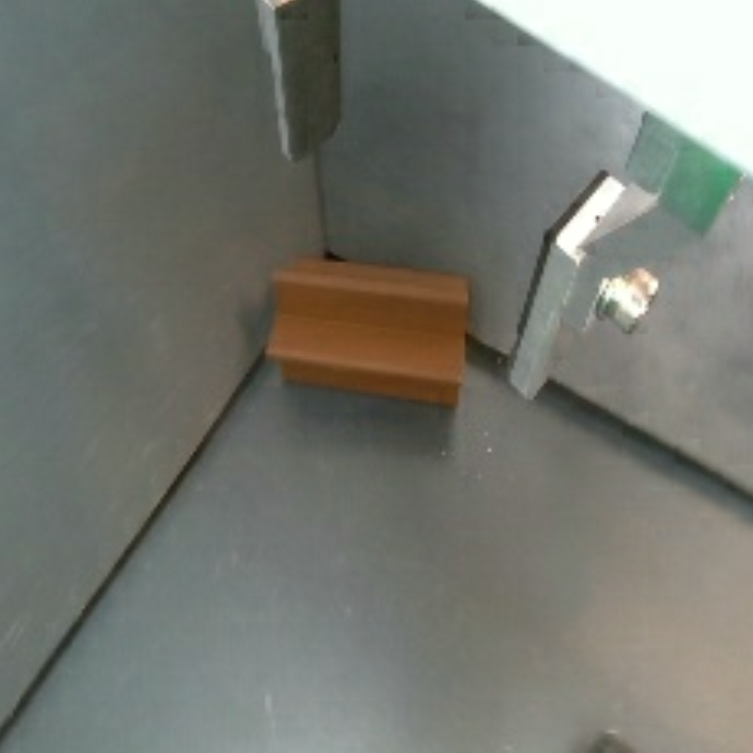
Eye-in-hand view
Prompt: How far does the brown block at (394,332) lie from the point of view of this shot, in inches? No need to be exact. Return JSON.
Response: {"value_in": 10}

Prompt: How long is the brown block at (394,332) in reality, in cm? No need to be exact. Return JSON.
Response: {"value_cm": 10}

